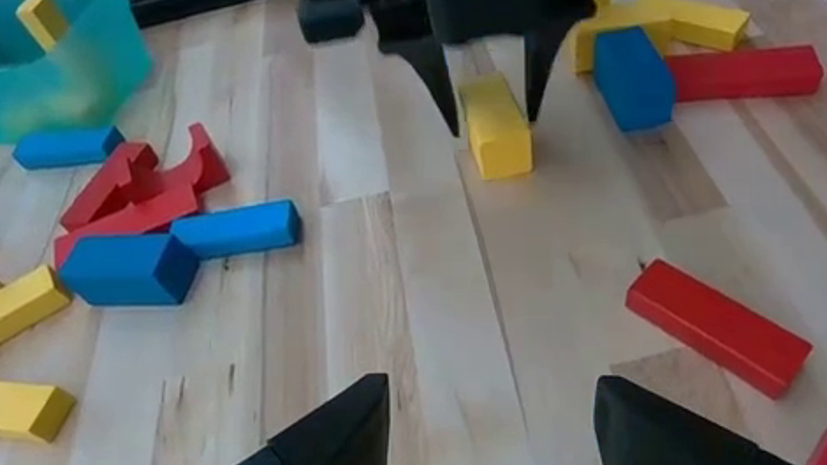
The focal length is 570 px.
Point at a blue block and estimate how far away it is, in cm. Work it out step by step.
Location: (634, 78)
Endpoints: (602, 94), (664, 63)
Size in the image = sqrt((664 - 602)^2 + (94 - 63)^2) = 69 px
Actual size ≈ 3.9 cm
Distance = focal length * actual size / size in the image = 570 * 3.9 / 69 = 32.2 cm
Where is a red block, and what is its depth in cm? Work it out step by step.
Location: (753, 349)
Endpoints: (640, 276), (796, 374)
Size in the image = sqrt((796 - 640)^2 + (374 - 276)^2) = 184 px
Actual size ≈ 7.5 cm
Distance = focal length * actual size / size in the image = 570 * 7.5 / 184 = 23.2 cm
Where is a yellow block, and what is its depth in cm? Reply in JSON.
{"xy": [30, 298], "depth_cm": 32.2}
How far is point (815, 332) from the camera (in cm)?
25.1
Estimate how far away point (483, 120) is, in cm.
33.1
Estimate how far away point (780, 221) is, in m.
0.289
